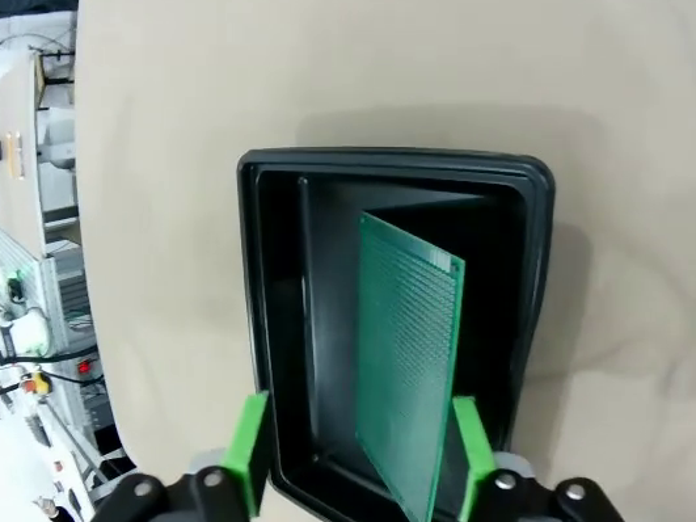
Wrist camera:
real distance point column 29, row 401 to point column 17, row 41 = 2.15 meters
depth of the slant located at column 408, row 353 = 0.17 meters
point column 32, row 106 observed depth = 1.02 meters
point column 17, row 41 compared to point column 29, row 401, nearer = point column 29, row 401
